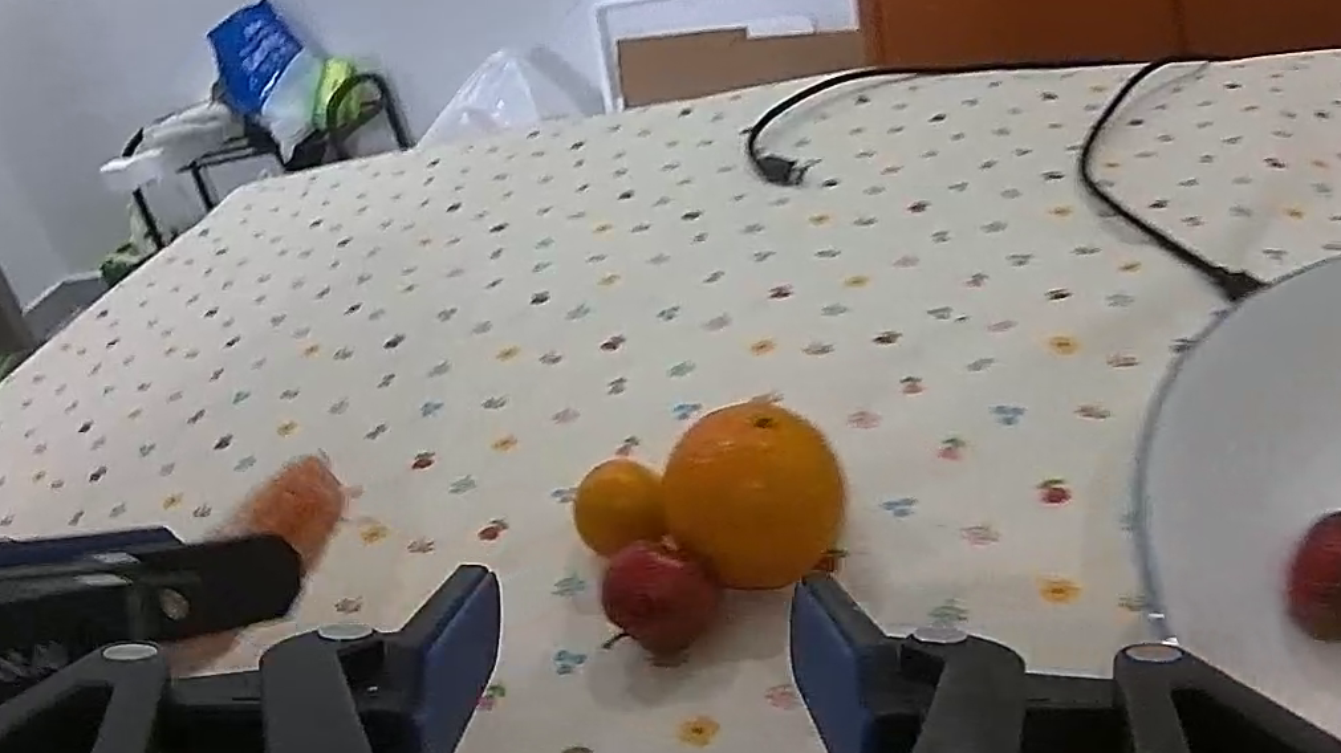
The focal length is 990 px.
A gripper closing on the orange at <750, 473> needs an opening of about 41 mm.
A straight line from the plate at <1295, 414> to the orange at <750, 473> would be 124 mm long.
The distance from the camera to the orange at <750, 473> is 206 mm.
